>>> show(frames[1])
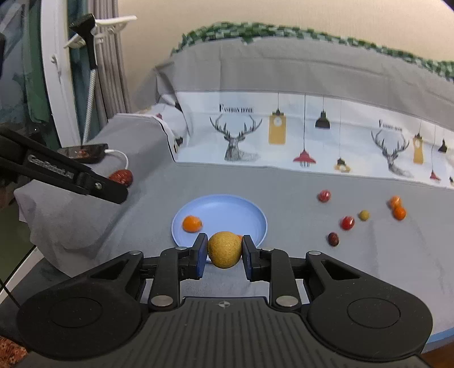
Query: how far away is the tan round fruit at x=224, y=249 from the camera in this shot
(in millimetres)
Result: Around 127 mm.
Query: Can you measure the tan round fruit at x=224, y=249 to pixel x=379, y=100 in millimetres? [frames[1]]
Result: That's roughly 827 mm.
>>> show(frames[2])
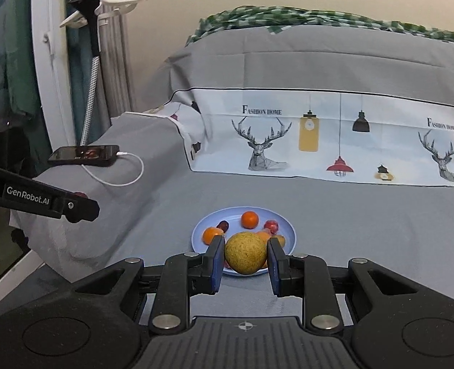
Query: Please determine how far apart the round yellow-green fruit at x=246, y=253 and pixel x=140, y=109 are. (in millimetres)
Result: About 1267 mm.
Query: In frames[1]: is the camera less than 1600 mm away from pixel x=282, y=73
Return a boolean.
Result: true
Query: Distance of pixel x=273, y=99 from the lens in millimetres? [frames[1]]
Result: It's about 706 mm away.
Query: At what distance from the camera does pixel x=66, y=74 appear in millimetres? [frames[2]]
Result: It's 971 mm away.
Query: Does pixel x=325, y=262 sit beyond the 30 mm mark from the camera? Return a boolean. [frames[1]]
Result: true
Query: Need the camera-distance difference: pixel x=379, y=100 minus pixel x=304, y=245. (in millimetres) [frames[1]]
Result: My estimate is 183 mm.
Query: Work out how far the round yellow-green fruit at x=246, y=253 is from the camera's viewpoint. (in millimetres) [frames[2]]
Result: 125 mm or so.
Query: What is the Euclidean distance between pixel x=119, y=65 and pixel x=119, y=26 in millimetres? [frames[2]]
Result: 192 mm or so.
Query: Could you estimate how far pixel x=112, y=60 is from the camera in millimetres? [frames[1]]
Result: 859 mm, roughly.
